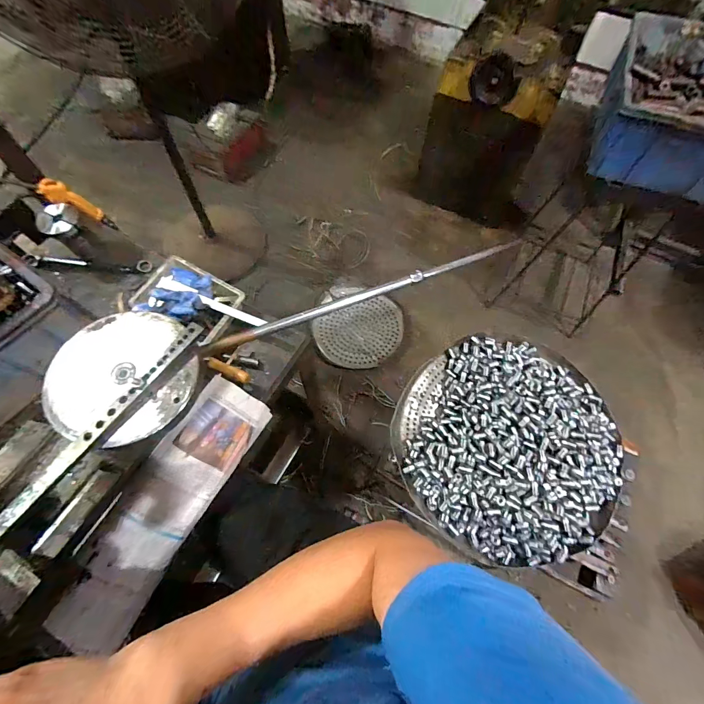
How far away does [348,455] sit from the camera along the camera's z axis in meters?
1.330

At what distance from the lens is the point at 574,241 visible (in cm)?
161.2

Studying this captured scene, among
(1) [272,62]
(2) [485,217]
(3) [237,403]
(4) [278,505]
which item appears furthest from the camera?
(1) [272,62]

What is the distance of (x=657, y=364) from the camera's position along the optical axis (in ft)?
4.573

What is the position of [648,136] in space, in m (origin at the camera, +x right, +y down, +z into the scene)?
(0.717, -0.521, 0.847)

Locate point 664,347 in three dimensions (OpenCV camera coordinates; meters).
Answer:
(1.232, -0.018, 1.381)

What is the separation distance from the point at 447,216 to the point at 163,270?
1407 millimetres

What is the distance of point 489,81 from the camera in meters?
1.182

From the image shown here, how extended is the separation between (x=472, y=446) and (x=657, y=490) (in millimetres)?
1083

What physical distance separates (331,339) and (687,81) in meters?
1.228

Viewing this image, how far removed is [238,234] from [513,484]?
57.87 inches

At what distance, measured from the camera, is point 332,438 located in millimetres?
1309

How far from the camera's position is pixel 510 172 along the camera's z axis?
59.27 inches

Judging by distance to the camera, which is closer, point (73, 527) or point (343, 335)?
point (73, 527)

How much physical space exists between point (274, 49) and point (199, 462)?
8.209ft

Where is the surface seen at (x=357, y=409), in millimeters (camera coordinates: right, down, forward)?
(21, 223, 1359)

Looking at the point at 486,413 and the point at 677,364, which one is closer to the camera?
the point at 486,413

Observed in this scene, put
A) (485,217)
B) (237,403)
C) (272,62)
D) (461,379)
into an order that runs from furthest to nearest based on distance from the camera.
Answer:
(272,62) > (485,217) > (461,379) > (237,403)

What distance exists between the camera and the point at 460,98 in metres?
1.319

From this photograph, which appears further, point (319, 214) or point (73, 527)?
point (319, 214)

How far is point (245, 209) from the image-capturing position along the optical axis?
5.124 ft

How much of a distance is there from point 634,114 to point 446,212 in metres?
0.872

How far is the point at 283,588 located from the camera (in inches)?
11.18
